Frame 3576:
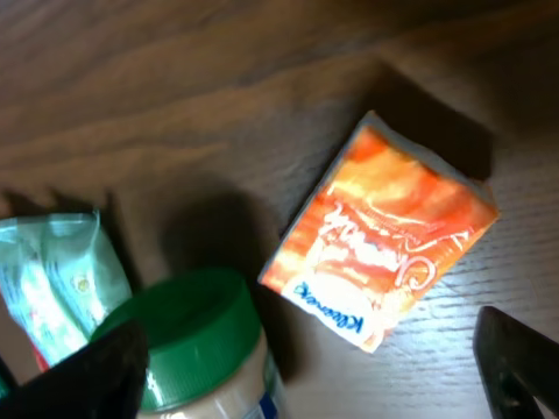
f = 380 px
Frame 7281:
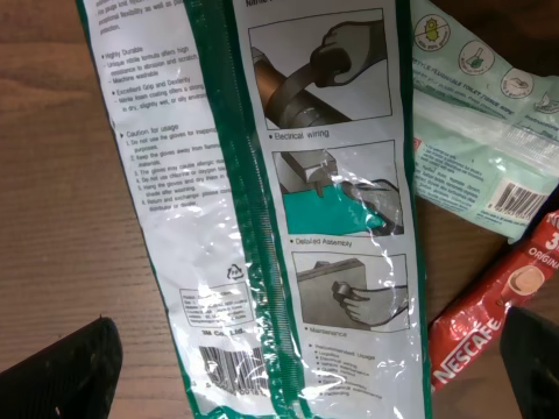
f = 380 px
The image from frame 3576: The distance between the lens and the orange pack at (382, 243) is 123mm.
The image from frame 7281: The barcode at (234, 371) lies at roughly 205mm from the camera.
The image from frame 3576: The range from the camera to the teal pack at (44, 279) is 195mm.
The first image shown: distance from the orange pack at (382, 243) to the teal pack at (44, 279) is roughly 168mm
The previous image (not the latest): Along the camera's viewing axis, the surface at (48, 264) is 192mm out.
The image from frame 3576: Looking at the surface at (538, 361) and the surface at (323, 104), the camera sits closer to the surface at (538, 361).
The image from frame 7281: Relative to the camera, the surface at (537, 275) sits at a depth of 179mm.
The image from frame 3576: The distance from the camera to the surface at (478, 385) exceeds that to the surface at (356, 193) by 44mm.
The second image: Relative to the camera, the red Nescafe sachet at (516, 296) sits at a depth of 184mm.
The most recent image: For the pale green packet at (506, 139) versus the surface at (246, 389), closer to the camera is the pale green packet at (506, 139).
